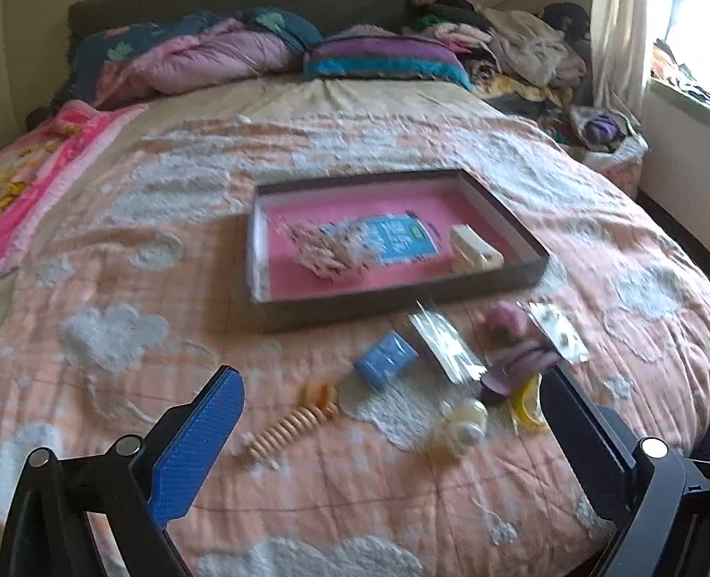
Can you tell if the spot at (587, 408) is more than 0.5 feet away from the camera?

no

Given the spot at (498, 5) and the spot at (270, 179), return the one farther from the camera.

I think the spot at (498, 5).

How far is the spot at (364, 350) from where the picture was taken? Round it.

It's about 1 foot away.

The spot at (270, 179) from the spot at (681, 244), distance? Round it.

Looks like 6 feet.

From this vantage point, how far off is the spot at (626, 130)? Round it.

I'd estimate 4 feet.

